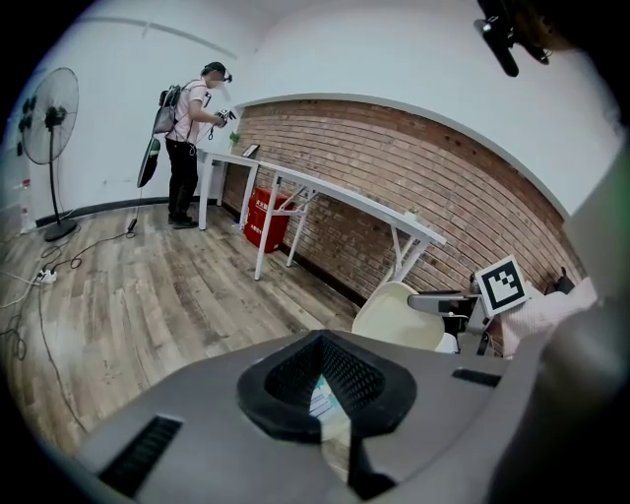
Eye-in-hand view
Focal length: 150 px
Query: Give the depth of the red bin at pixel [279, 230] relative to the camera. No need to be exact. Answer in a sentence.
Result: From the viewpoint of this photo, the red bin at pixel [279, 230] is 51 inches away.
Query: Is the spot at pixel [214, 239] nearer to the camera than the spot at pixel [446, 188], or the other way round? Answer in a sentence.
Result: Between the spot at pixel [446, 188] and the spot at pixel [214, 239], the one more in the foreground is the spot at pixel [446, 188].
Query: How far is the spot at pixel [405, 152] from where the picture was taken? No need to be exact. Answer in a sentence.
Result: The depth of the spot at pixel [405, 152] is 30 inches.
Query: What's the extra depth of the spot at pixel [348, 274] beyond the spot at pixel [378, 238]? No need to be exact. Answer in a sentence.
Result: The front-to-back separation from the spot at pixel [378, 238] back to the spot at pixel [348, 274] is 7 inches.
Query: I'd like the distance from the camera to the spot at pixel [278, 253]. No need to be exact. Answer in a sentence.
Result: The camera's distance to the spot at pixel [278, 253] comes out to 55 inches.
